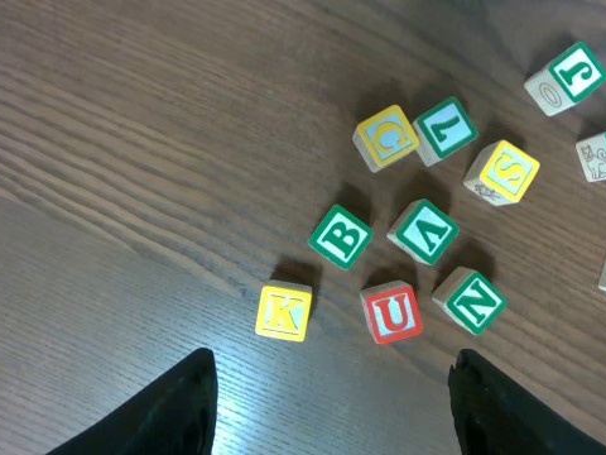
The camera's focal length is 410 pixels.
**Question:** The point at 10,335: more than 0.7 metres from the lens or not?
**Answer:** no

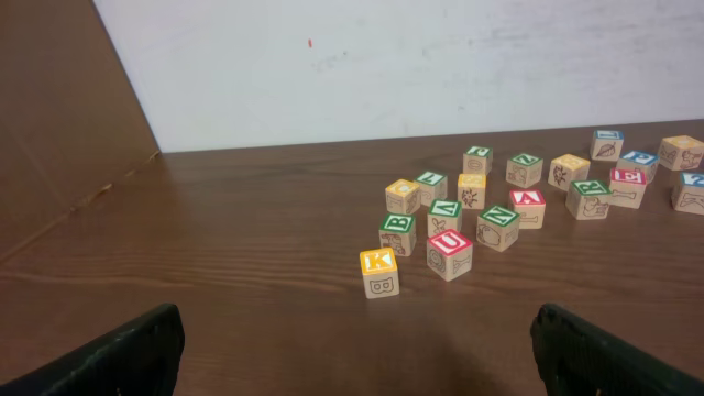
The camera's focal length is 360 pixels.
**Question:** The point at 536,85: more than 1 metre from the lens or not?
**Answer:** no

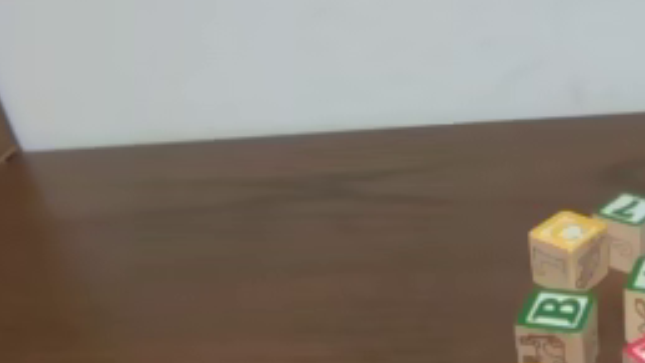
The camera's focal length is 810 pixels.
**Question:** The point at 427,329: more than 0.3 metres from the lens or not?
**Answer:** yes

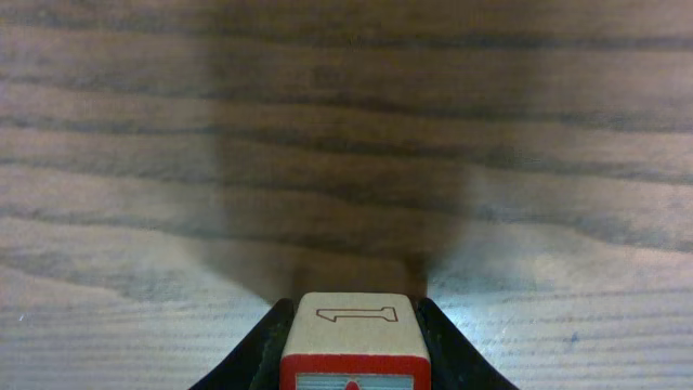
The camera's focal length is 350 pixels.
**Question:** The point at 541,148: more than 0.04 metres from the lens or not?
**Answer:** yes

